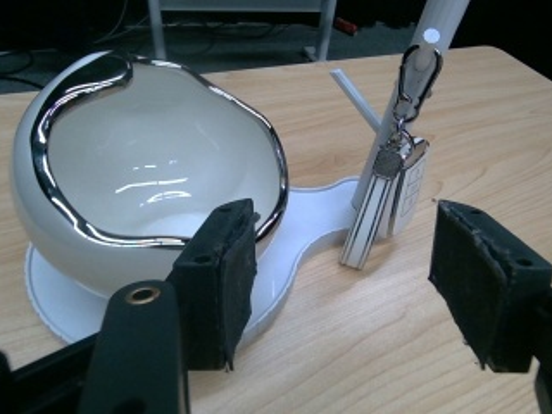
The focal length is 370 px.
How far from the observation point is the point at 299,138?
0.364 metres

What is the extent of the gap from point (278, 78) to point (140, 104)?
0.240 meters

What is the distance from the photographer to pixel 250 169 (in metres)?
0.251

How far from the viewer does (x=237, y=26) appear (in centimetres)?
201.7

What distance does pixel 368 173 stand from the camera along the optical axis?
0.264m

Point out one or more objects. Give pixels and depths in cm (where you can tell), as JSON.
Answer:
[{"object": "white post", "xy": [432, 43]}, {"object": "flat fob", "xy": [371, 216], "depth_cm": 24.6}]

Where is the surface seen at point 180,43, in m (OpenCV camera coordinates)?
(-0.452, -0.776, 1.812)

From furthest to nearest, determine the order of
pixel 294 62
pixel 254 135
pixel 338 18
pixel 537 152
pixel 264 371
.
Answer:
1. pixel 338 18
2. pixel 294 62
3. pixel 537 152
4. pixel 254 135
5. pixel 264 371

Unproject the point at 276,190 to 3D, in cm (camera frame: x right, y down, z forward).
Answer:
(0.1, -1.0, 21.9)

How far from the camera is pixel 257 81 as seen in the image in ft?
1.397

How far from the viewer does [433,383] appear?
0.709 ft

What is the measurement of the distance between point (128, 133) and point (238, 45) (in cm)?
181.5

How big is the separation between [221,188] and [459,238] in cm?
19.5

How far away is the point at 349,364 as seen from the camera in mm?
220

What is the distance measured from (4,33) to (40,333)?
1.820 metres

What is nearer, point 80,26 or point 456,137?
point 456,137

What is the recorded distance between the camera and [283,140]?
1.177 ft

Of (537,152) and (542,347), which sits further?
(537,152)
